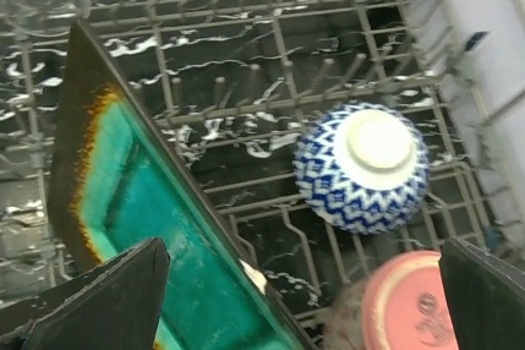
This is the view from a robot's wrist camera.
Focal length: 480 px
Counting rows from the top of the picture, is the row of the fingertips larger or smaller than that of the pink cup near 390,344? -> The row number is smaller for the fingertips.
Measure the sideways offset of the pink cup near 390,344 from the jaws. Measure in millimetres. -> Roughly 48 millimetres right for the pink cup near 390,344.
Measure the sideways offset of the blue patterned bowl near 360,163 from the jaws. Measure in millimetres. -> Roughly 43 millimetres right for the blue patterned bowl near 360,163.
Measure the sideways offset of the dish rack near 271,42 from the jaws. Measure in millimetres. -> Roughly 34 millimetres left for the dish rack near 271,42.
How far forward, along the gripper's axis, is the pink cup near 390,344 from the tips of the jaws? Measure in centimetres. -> About 2.2 centimetres along the axis.
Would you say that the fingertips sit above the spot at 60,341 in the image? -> Yes.
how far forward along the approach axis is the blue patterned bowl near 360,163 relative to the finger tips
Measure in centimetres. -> Close to 16.7 centimetres.
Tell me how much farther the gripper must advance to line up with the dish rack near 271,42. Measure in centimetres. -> Roughly 34.8 centimetres ahead of the tips.
